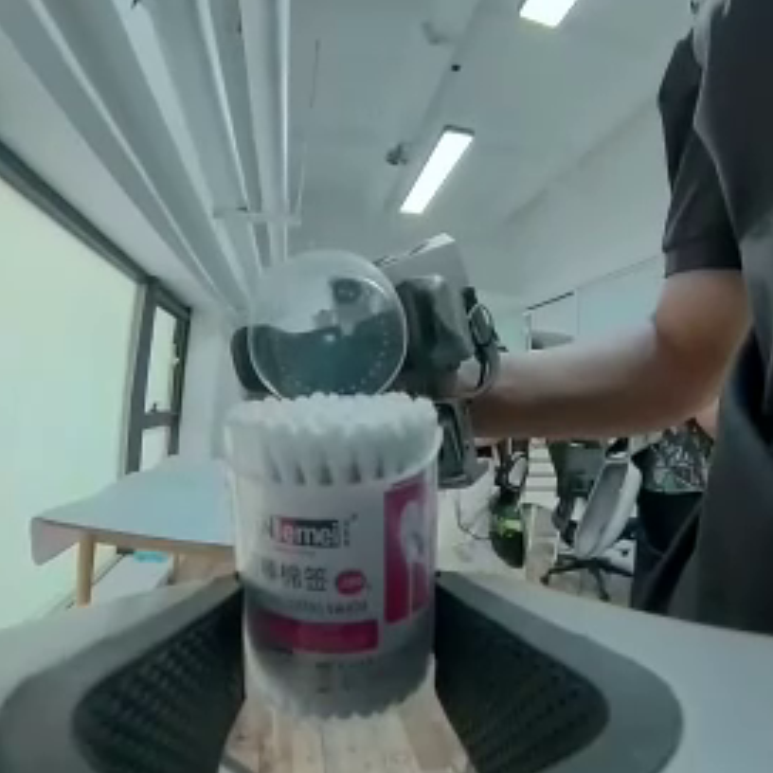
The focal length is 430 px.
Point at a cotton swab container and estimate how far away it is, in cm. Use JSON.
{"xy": [333, 478], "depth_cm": 8.5}
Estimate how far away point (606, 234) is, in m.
3.31
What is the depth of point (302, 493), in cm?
8.6
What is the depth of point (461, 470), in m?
0.22
